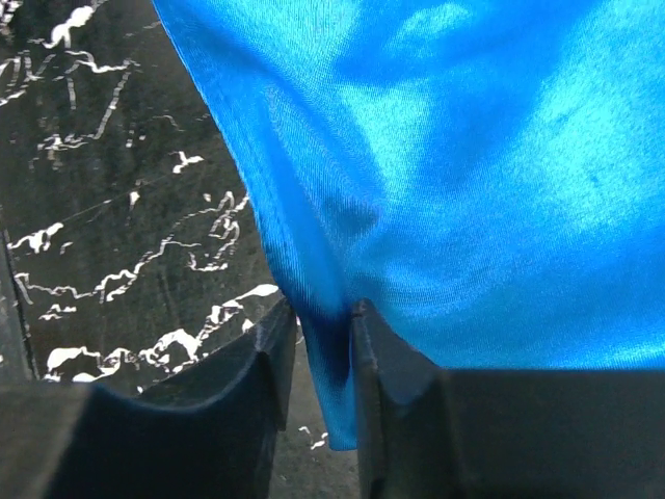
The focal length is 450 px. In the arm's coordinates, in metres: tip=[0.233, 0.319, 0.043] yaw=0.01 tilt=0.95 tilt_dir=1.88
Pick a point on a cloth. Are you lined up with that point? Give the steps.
Cloth: pixel (510, 156)
Where the gripper would land if lowered vertically: (320, 307)
Offset right in the image ~ 0.059 m
Offset up in the image ~ 0.048 m
Image right, in the arm's axes = (cos(yaw), sin(yaw)) = (cos(0.01), sin(0.01)) = (1.000, 0.010)
Image up, in the arm's axes = (-sin(yaw), cos(yaw)) = (-0.010, 1.000)
Move = offset right * image right + offset up * image up = 0.059 * (1.000, 0.010) + 0.048 * (-0.010, 1.000) = (0.059, 0.049) m
Goal = tip + move = (0.233, 0.319) + (0.059, 0.049) = (0.292, 0.368) m
Length of the move = sqrt(0.059**2 + 0.049**2) = 0.077 m
Lined up (within 0.02 m)? 0.077 >= 0.02, so no
